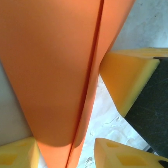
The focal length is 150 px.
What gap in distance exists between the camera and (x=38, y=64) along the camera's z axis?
7.3cm

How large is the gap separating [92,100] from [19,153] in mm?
66

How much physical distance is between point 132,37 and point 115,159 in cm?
10.0

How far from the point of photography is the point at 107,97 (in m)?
0.138

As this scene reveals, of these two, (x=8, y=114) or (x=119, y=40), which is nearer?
(x=8, y=114)

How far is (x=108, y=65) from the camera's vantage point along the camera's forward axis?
0.320 ft

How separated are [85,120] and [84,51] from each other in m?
0.056

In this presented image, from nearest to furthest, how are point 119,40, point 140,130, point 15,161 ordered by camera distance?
point 15,161 < point 140,130 < point 119,40

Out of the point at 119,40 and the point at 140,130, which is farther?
the point at 119,40

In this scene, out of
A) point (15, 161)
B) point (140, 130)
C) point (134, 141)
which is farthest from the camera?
point (134, 141)

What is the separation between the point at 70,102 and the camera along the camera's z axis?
0.099m

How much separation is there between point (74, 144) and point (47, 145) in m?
0.027

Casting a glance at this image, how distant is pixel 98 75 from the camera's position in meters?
0.111

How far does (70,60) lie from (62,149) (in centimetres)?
6.9

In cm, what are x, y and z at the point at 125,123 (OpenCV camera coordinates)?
(5.2, 5.0, 20.0)

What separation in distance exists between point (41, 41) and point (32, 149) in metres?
0.053

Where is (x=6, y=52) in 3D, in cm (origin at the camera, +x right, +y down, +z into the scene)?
(-3.2, -1.3, 5.9)

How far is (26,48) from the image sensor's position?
0.066 metres

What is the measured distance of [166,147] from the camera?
0.076m

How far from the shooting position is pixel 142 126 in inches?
3.10

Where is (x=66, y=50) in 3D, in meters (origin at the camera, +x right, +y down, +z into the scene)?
(-0.010, -0.018, 0.082)

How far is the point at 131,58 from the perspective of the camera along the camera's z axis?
7.7 cm

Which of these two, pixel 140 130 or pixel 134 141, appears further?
pixel 134 141
